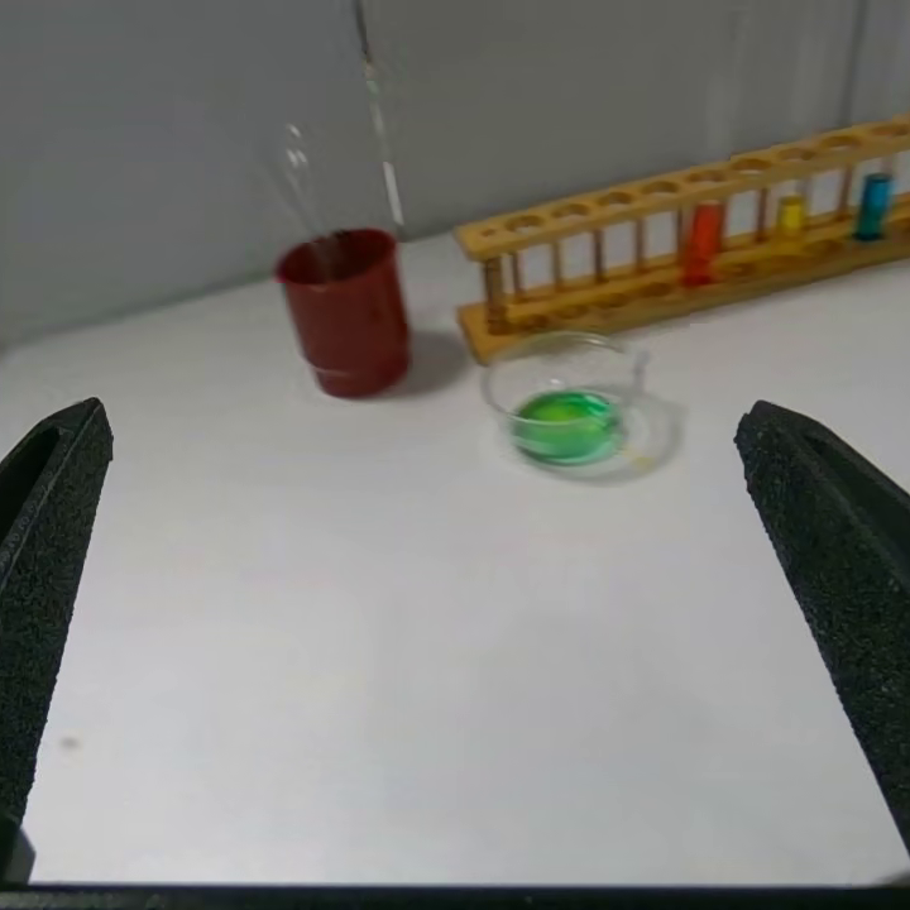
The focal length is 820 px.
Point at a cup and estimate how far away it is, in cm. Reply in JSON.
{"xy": [358, 295], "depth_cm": 50.5}
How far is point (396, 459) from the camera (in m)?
0.493
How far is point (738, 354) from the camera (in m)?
0.490
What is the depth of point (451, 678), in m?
0.370
